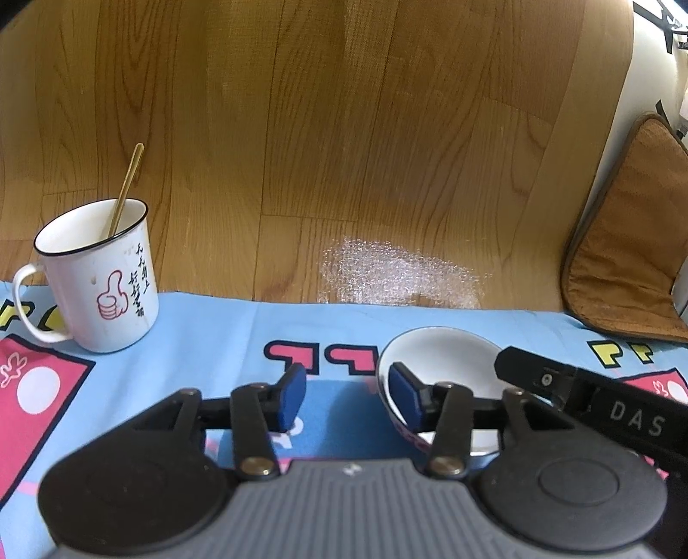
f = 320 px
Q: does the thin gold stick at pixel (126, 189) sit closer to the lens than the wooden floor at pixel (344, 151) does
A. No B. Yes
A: B.
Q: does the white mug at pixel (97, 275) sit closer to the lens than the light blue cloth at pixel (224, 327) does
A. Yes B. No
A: A.
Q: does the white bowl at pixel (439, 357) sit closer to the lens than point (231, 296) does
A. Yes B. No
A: A.
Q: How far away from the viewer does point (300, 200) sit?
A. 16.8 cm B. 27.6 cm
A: B.
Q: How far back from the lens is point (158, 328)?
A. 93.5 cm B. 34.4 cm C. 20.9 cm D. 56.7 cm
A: C.
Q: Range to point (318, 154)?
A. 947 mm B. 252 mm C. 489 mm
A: B.
